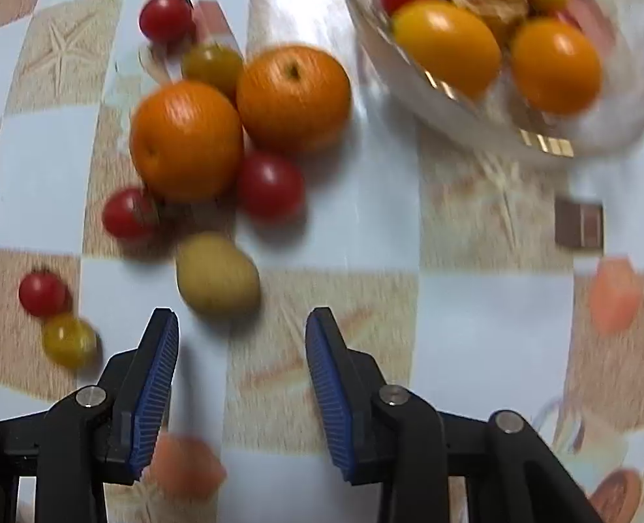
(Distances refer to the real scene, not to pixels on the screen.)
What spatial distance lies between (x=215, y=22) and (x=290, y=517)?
0.195 metres

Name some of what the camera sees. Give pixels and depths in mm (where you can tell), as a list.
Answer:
- glass bowl [635, 126]
- brown-green longan [218, 273]: 114 mm

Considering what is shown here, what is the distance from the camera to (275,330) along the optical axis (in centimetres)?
13.2

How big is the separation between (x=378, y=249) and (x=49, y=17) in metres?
0.197

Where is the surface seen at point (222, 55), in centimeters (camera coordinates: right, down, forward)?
(-3.1, -6.9, 11.8)

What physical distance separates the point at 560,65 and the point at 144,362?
144mm

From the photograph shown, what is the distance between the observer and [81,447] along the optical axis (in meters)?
0.058

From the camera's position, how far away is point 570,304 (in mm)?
126

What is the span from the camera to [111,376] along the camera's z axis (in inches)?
3.21

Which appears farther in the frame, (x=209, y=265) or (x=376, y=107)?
(x=376, y=107)

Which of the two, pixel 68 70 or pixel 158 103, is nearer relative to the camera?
pixel 158 103

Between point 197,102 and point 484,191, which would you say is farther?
point 484,191

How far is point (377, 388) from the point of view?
87mm

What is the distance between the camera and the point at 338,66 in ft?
0.367

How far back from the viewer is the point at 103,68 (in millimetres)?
140

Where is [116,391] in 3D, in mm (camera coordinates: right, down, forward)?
(-43, 30, 76)

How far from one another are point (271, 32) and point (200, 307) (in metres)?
0.106

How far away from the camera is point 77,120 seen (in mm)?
139
